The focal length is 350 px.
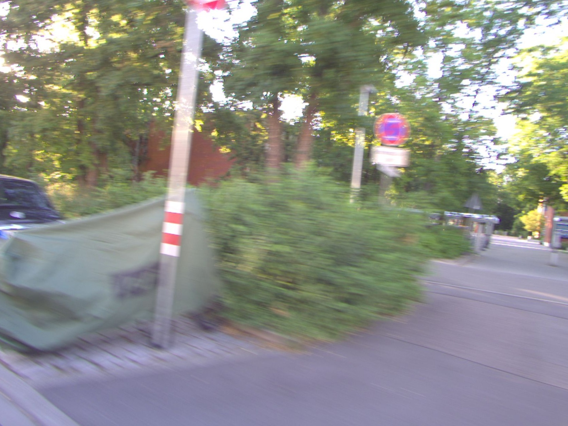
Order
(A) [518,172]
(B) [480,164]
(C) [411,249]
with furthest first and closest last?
(A) [518,172] → (B) [480,164] → (C) [411,249]

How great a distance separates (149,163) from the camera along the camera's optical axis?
35.1m

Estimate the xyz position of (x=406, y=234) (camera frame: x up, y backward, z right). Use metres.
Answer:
(-0.34, -5.85, 2.05)

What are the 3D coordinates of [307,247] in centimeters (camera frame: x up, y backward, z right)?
(-45, -471, 32)

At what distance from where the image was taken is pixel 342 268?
15.0 ft

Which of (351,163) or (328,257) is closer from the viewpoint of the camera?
(328,257)

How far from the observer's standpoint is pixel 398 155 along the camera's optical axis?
6733 millimetres

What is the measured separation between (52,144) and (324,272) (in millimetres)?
9209

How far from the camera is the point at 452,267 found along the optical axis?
37.9 feet

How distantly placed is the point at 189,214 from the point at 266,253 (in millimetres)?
1224

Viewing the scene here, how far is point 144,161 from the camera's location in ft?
98.4

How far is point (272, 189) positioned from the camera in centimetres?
528

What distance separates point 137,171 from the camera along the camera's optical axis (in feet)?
95.2

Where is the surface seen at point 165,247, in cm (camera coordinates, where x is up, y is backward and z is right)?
(-32, -335, -113)

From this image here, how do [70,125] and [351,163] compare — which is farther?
[351,163]

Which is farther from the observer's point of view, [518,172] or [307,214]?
[518,172]

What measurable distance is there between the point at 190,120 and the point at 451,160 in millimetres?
14892

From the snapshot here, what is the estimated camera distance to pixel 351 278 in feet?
13.9

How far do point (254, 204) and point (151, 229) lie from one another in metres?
1.82

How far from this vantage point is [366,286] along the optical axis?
4.34m

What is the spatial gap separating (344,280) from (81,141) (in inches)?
402

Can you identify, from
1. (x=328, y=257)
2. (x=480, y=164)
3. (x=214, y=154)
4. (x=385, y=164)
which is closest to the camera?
(x=328, y=257)

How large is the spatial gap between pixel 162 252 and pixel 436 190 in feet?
45.0
